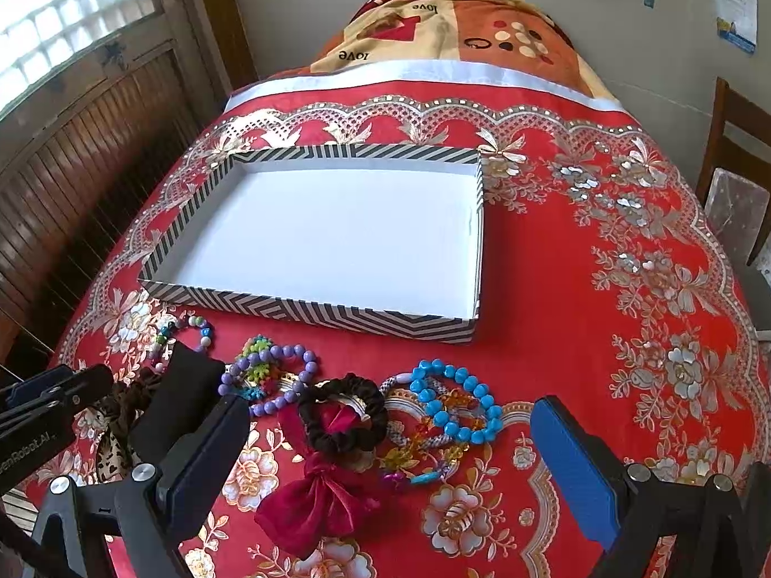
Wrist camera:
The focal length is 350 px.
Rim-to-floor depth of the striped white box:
3.5 cm
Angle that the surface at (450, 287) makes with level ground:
1 deg
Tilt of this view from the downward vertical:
37 deg
